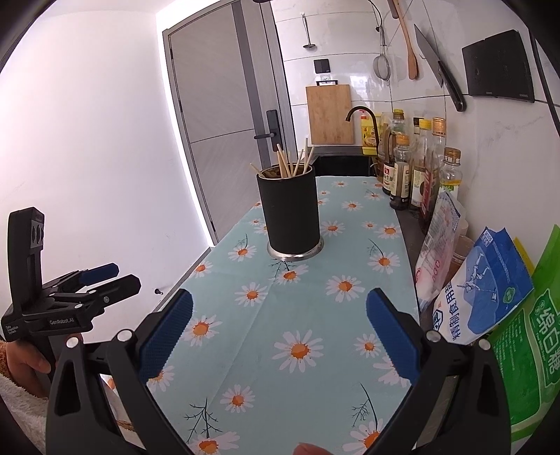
> What's the range from the camera to the surface at (374,235) in cm? Roughly is fine.
44 cm.
> Assess if the surface at (206,243) is at a larger distance from the camera than the surface at (235,94).
Yes.
> Compare the depth of the surface at (425,290) and the surface at (337,293); which is closer to the camera?
The surface at (425,290).
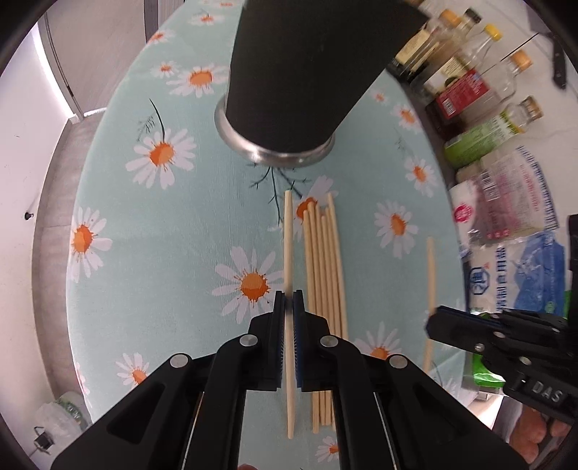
> What's the range from the camera to the surface at (246,268) in cm? Roughly is fine.
16 cm.
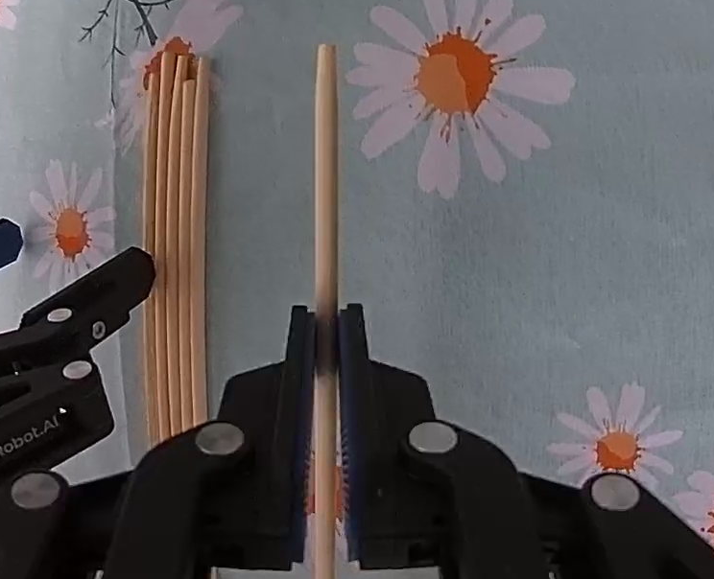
> What's the range from the camera to the surface at (191,537) in cm? Roughly is fine.
7 cm.
